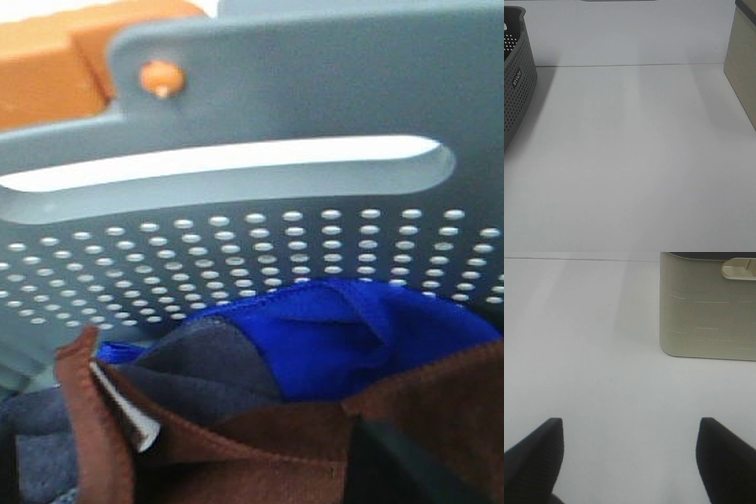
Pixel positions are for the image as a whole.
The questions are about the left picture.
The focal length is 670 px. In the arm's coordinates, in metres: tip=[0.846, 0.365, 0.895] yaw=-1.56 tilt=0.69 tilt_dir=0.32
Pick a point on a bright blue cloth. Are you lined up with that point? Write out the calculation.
Bright blue cloth: pixel (346, 333)
Going straight down, the gripper lands at: (241, 482)
Gap right in the picture ~ 0.034 m
Gap up in the picture ~ 0.052 m
Picture right, in the arm's axes = (cos(yaw), sin(yaw)) = (cos(-1.56), sin(-1.56)) = (0.011, -1.000)
Picture up, in the arm's axes = (-sin(yaw), cos(yaw)) = (1.000, 0.011)
Move = gap right * picture right + gap up * picture up = 0.034 * (0.011, -1.000) + 0.052 * (1.000, 0.011) = (0.052, -0.033) m
Goal = tip + move = (0.846, 0.365) + (0.052, -0.033) = (0.898, 0.332) m
Length of the move = sqrt(0.052**2 + (-0.033)**2) = 0.062 m
Lined up (within 0.02 m)? 0.062 >= 0.02, so no
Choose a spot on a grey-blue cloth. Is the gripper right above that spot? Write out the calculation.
Grey-blue cloth: pixel (41, 468)
Going straight down, the gripper lands at: (241, 482)
Gap right in the picture ~ -0.075 m
Gap up in the picture ~ 0.005 m
Picture right, in the arm's axes = (cos(yaw), sin(yaw)) = (cos(-1.56), sin(-1.56)) = (0.011, -1.000)
Picture up, in the arm's axes = (-sin(yaw), cos(yaw)) = (1.000, 0.011)
Move = gap right * picture right + gap up * picture up = -0.075 * (0.011, -1.000) + 0.005 * (1.000, 0.011) = (0.004, 0.075) m
Goal = tip + move = (0.846, 0.365) + (0.004, 0.075) = (0.850, 0.440) m
Length of the move = sqrt(0.004**2 + 0.075**2) = 0.075 m
Lined up (within 0.02 m)? 0.075 >= 0.02, so no
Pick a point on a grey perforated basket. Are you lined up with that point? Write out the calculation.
Grey perforated basket: pixel (319, 96)
Going straight down, the gripper lands at: (241, 482)
Gap right in the picture ~ 0.028 m
Gap up in the picture ~ 0.076 m
Picture right, in the arm's axes = (cos(yaw), sin(yaw)) = (cos(-1.56), sin(-1.56)) = (0.011, -1.000)
Picture up, in the arm's axes = (-sin(yaw), cos(yaw)) = (1.000, 0.011)
Move = gap right * picture right + gap up * picture up = 0.028 * (0.011, -1.000) + 0.076 * (1.000, 0.011) = (0.076, -0.027) m
Goal = tip + move = (0.846, 0.365) + (0.076, -0.027) = (0.922, 0.338) m
Length of the move = sqrt(0.076**2 + (-0.027)**2) = 0.081 m
Lined up (within 0.02 m)? 0.081 >= 0.02, so no
